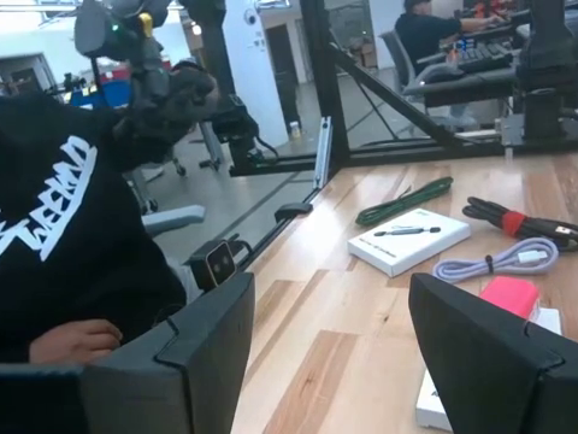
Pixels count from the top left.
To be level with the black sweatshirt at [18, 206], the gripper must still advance 12.0 in.
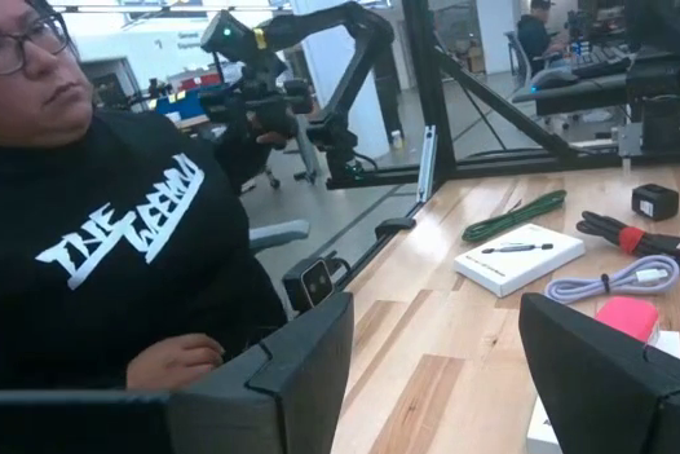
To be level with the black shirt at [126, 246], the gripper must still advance 11.7 in.
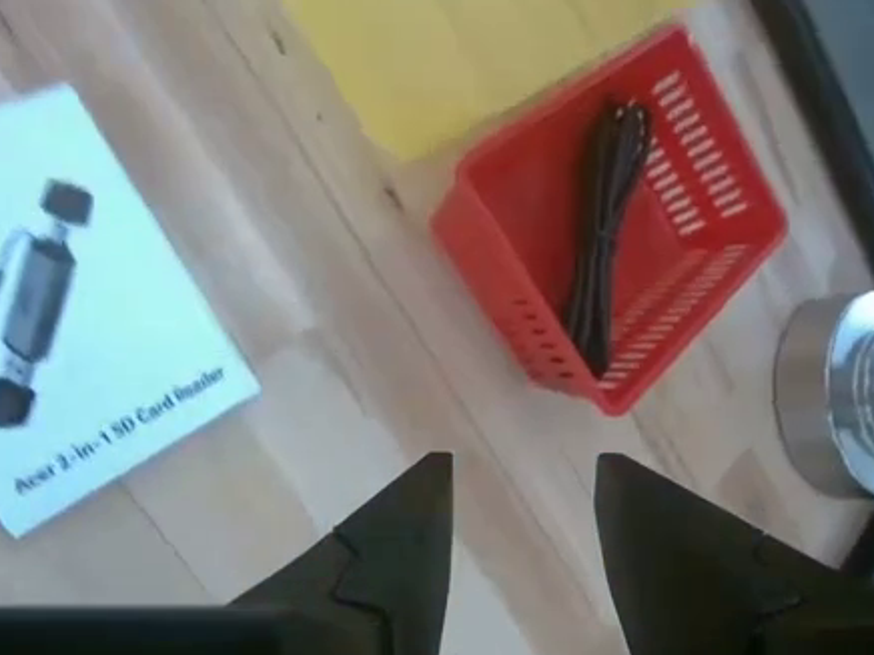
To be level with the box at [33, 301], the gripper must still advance 3.7 in.
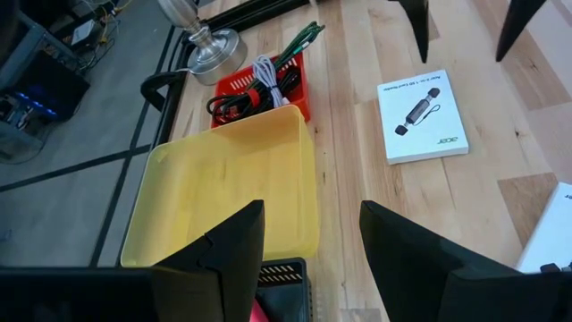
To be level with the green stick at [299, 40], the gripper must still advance 13.6 in.
